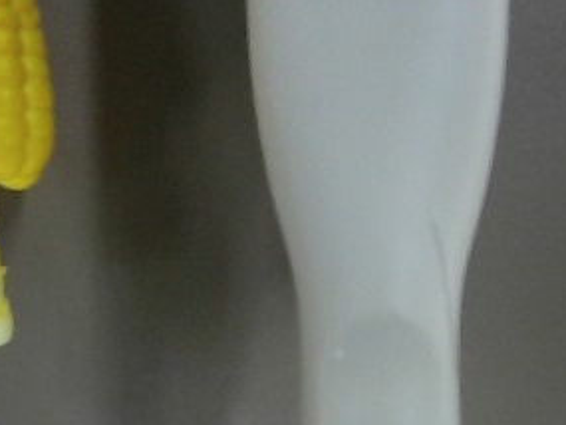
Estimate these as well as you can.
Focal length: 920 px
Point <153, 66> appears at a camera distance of 20 cm.
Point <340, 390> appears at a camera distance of 13 cm.
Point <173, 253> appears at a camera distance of 21 cm.
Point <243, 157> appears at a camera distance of 21 cm.
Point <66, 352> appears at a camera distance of 21 cm.
